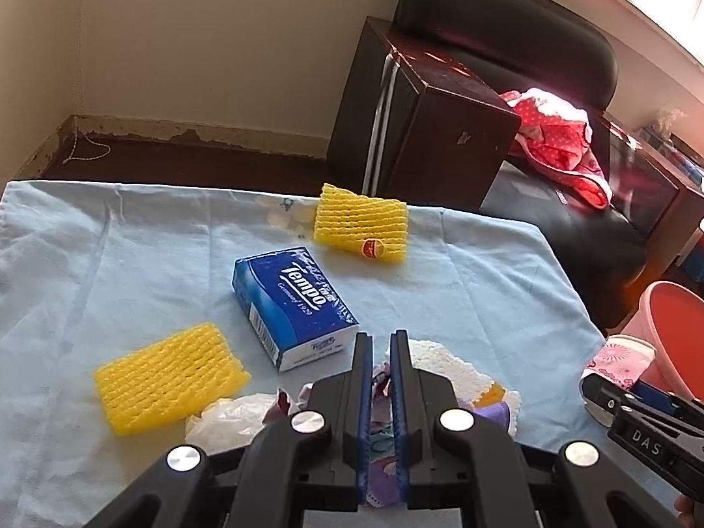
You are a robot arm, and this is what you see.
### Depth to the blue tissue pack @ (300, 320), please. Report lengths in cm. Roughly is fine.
Approximately 23 centimeters.

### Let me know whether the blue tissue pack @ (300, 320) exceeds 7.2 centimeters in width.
no

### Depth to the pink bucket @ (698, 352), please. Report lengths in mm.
385 millimeters or so.

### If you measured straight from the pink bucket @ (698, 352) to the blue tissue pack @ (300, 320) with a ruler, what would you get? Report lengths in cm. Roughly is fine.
49 centimeters

